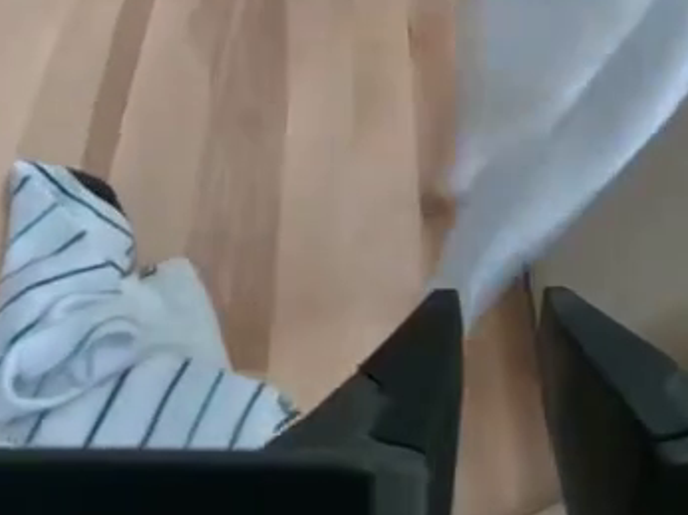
What is the depth value of the garment at column 90, row 366, in cm? -> 24.3
What move in the plane normal to the approach direction makes the tool tip face the garment at column 90, row 366 head-on, in cm? Use signs: + is right and up. -> (-14.0, -8.6)
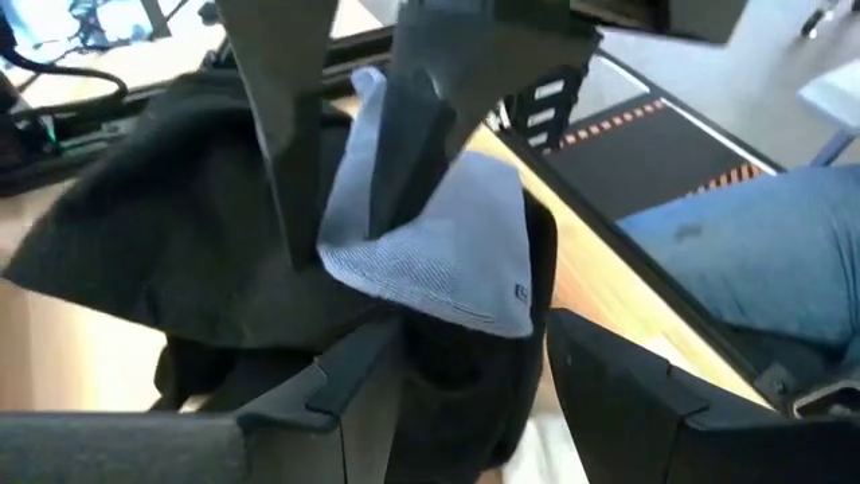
What is the depth value of the black cloth at column 151, row 248, in cm? -> 14.6
What move in the plane normal to the approach direction makes the tool tip face the black cloth at column 151, row 248 head-on, in cm? Positive means right and up. -> (-10.6, 0.5)
